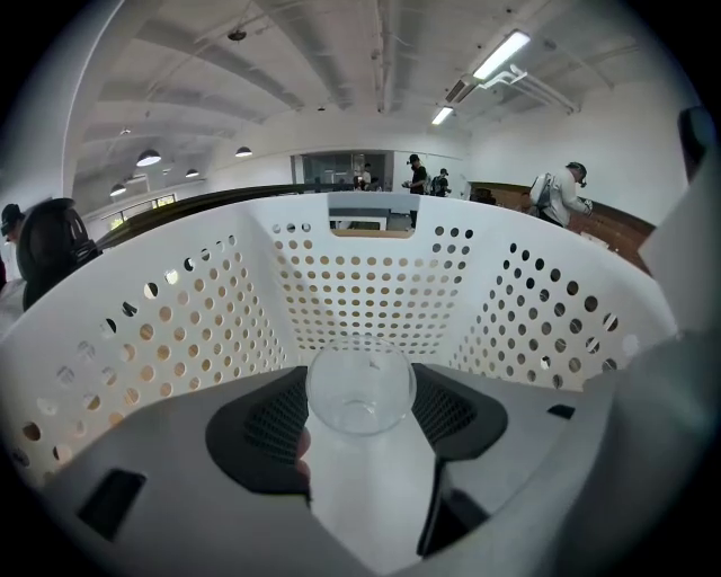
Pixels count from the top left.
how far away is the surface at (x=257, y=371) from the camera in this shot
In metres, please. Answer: 0.160 m
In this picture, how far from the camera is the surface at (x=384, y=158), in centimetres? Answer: 491.9 cm
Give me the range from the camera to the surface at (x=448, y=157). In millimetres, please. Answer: 4395 mm
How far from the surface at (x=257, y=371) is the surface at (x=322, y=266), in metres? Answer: 0.138 m
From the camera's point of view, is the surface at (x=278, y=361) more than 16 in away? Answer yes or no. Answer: no
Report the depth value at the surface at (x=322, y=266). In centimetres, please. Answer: 17.3 cm
